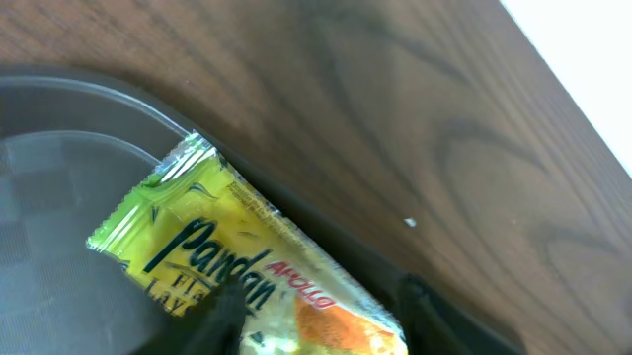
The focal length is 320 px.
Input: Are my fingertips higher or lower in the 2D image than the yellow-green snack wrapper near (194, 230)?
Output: lower
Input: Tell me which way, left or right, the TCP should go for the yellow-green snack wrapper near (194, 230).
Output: left
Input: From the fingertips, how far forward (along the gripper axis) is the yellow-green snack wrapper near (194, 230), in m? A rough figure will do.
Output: about 0.01 m
